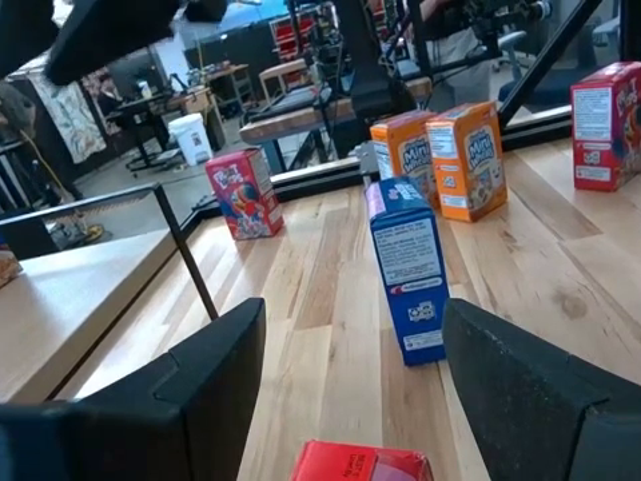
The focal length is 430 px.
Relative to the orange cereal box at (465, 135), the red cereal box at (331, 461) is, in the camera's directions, 15.4 cm to the left, 18.0 cm down and 34.8 cm back.
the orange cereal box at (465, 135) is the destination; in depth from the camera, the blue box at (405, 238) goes farther
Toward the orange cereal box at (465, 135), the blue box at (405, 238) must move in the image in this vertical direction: up.
